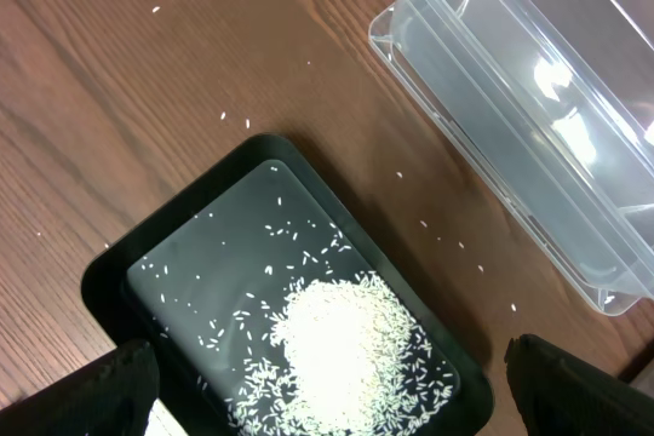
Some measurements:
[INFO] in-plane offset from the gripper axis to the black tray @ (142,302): 15.0 cm left; 12.6 cm down
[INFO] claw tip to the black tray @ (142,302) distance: 26.7 cm
